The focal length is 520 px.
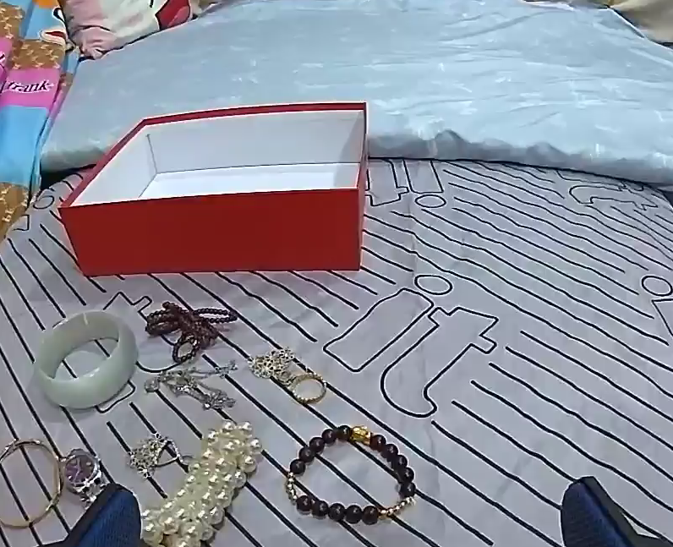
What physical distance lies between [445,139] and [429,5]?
0.695 meters

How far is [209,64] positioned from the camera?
2.413 ft

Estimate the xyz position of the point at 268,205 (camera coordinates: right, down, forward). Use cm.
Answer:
(-4.5, -4.6, 34.8)

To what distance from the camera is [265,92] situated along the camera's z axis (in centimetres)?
60.6

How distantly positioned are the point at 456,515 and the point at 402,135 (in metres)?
0.371

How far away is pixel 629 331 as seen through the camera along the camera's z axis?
31.0cm

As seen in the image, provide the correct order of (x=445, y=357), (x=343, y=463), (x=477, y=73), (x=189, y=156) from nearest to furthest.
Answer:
(x=343, y=463), (x=445, y=357), (x=189, y=156), (x=477, y=73)

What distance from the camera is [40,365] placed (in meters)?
0.298

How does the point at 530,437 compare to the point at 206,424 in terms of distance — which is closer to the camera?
the point at 530,437

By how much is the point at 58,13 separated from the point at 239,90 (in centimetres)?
53.6

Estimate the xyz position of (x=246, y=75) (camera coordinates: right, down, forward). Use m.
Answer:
(-0.121, -0.270, 0.670)

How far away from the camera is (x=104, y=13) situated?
888 mm

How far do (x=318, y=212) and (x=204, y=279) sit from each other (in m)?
0.100

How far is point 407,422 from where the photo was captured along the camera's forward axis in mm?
270

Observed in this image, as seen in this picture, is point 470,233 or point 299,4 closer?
point 470,233

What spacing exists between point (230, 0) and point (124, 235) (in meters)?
1.004

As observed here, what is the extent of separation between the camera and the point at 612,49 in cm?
86.7

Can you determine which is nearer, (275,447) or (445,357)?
(275,447)

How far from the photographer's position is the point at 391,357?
30.8cm

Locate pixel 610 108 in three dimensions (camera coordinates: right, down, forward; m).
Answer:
(0.339, -0.218, 0.576)

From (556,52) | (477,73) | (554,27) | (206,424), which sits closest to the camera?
(206,424)

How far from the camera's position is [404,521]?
22.5cm

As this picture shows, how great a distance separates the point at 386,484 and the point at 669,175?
45.2 cm
